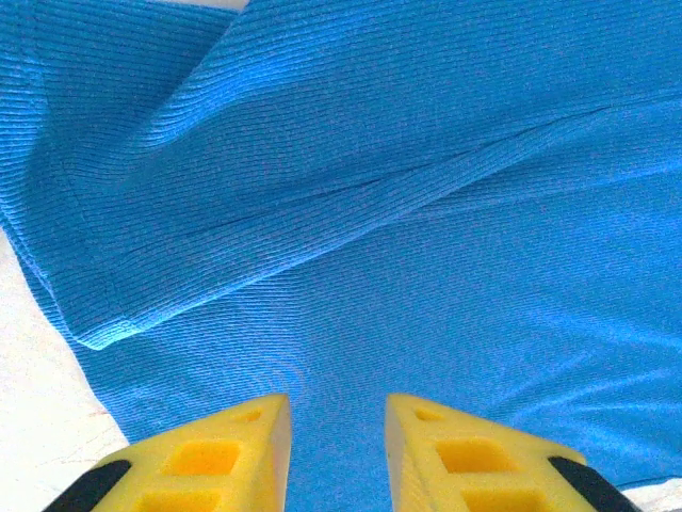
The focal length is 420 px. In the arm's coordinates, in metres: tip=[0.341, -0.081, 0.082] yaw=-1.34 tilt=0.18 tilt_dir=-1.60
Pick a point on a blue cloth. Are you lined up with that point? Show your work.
Blue cloth: pixel (342, 203)
Spot straight below the gripper: (305, 273)
Error right in the image ≈ 0.012 m
Error up in the image ≈ 0.027 m
Image right, in the arm's axes = (cos(yaw), sin(yaw)) = (cos(-1.34), sin(-1.34)) = (0.229, -0.973)
Image up, in the arm's axes = (-sin(yaw), cos(yaw)) = (0.973, 0.229)
Move = error right × image right + error up × image up = 0.012 × (0.229, -0.973) + 0.027 × (0.973, 0.229) = (0.029, -0.005) m
Goal = tip + move = (0.341, -0.081) + (0.029, -0.005) = (0.370, -0.086) m
Length of the move = √(0.029² + (-0.005)²) = 0.029 m
Lined up (within 0.02 m)? 0.029 ≥ 0.02, so no
